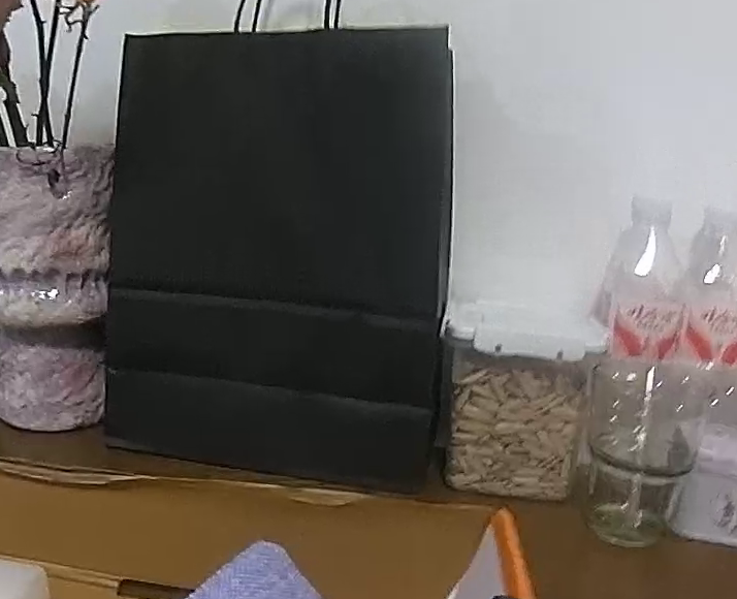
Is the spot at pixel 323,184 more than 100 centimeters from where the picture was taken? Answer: no
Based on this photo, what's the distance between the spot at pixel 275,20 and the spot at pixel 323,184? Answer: 19.4 centimeters
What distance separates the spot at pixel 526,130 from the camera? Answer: 61.7 centimeters
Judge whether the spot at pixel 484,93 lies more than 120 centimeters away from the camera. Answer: no
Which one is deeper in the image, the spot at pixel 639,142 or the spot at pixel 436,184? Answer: the spot at pixel 639,142
